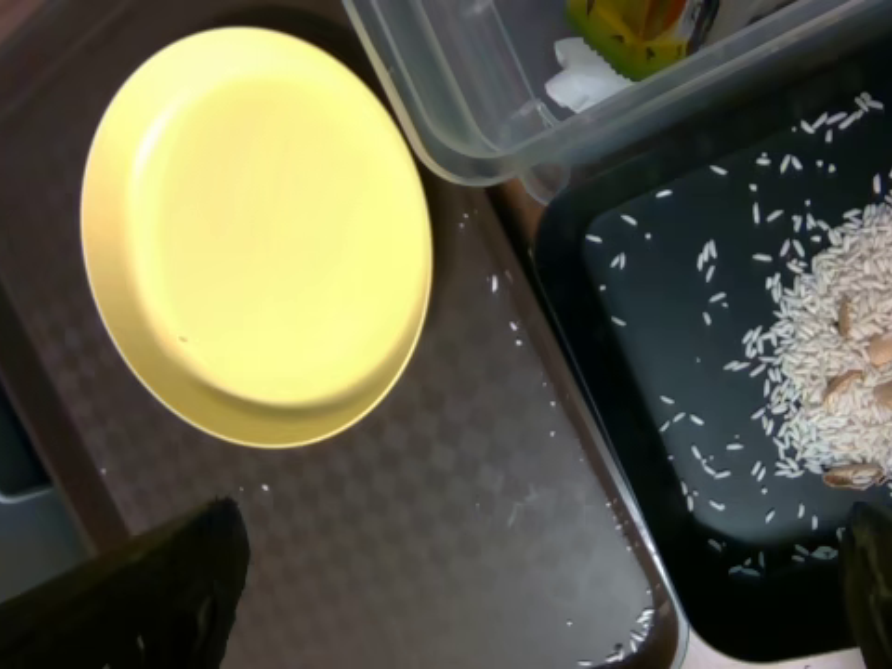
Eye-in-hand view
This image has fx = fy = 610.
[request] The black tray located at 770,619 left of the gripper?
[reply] No.
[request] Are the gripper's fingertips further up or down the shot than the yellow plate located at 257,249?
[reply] Down.
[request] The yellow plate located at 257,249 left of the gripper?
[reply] Yes.
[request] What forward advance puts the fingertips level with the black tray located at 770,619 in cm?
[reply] 10.4
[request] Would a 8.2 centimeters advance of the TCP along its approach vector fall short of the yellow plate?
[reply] Yes.
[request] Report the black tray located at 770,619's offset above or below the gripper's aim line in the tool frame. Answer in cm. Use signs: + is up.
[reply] -13.9
